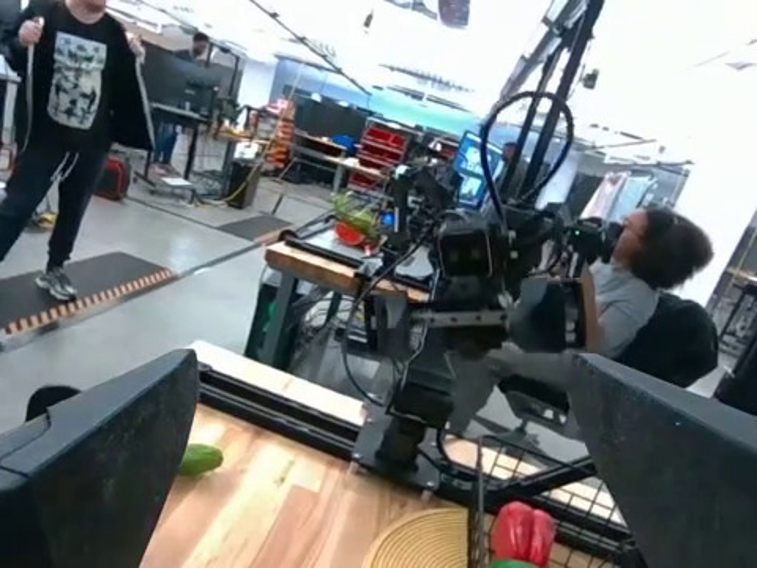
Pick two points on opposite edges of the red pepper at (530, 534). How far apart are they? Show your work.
Actual size ≈ 6.4 cm
Edges: (494, 528), (552, 538)
Apparent size = sqrt((552 - 494)^2 + (538 - 528)^2) = 59 px
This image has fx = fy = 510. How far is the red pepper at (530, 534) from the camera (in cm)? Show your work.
Distance from the camera = focal length * actual size / apparent size = 510 * 6.4 / 59 = 55.3 cm
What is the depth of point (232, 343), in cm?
289.5
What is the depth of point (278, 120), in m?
5.48
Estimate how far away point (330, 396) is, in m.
0.87
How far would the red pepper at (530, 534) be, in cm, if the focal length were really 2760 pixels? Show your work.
Distance from the camera = focal length * actual size / apparent size = 2760 * 6.4 / 59 = 299.4 cm
